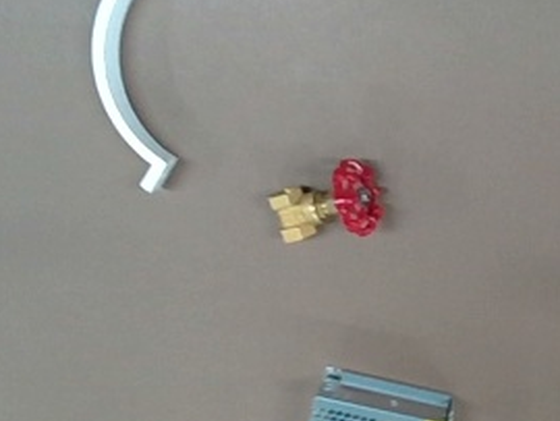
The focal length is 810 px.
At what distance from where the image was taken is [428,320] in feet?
1.887

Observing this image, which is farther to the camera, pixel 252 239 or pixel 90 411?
pixel 90 411

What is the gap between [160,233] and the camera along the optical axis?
0.609 meters

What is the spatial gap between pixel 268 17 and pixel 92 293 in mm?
245

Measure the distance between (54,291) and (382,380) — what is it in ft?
0.837

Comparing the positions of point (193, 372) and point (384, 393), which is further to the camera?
point (193, 372)

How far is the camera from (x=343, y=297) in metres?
0.587

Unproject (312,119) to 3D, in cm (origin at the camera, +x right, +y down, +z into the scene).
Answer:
(2.4, -6.2, 56.2)

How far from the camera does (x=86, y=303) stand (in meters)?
0.636

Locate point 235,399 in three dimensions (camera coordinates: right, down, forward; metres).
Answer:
(-0.033, 0.146, 0.627)

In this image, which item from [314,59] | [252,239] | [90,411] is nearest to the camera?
[314,59]

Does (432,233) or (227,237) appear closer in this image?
(432,233)

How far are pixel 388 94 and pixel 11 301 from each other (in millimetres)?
329

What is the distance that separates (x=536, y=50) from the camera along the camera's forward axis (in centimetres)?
51.6

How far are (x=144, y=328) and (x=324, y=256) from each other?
6.00 inches

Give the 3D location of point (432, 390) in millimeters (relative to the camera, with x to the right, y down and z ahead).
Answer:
(114, 135, 586)

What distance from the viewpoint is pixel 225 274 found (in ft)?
1.985

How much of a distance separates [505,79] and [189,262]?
26.2cm

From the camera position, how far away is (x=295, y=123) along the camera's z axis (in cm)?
56.6

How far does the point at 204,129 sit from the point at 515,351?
0.273 meters

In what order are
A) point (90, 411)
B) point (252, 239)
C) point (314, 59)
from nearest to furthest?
point (314, 59), point (252, 239), point (90, 411)

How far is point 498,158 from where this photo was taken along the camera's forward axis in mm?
537

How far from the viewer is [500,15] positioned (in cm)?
51.6
